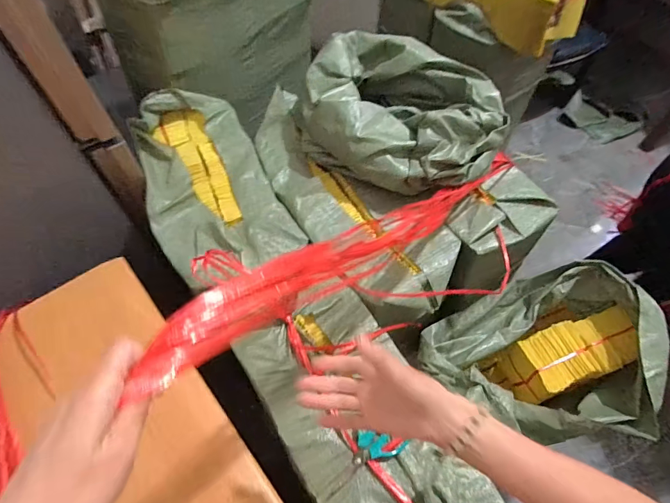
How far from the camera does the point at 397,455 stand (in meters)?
0.60

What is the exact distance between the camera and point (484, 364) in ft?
3.21

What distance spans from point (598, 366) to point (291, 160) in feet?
2.60

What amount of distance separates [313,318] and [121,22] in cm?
82.8

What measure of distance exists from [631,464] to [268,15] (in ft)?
5.50

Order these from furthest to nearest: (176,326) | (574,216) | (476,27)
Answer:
1. (574,216)
2. (476,27)
3. (176,326)

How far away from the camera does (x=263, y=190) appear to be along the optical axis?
88.7cm

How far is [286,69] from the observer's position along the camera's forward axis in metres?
1.23

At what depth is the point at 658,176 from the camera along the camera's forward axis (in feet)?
3.21

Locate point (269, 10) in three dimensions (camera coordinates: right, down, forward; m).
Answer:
(-0.175, -0.650, 1.080)

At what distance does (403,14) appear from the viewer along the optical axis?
1419 millimetres

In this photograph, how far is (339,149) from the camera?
82.3 cm

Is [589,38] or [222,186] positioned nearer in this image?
[222,186]

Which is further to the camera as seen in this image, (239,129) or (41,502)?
(239,129)

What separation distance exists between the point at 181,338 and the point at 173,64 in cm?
86.3

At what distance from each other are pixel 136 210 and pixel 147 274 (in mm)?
160

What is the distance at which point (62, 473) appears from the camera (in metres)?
0.22

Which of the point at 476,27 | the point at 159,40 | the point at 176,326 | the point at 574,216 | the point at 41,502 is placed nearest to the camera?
the point at 41,502

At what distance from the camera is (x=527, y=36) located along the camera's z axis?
1189 millimetres

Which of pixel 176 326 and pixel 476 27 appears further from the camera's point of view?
pixel 476 27

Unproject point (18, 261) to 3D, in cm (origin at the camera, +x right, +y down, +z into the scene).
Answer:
(-72.9, 2.3, 95.4)

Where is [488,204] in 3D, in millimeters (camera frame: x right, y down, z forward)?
(331, -102, 840)

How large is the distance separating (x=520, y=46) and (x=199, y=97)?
0.99m
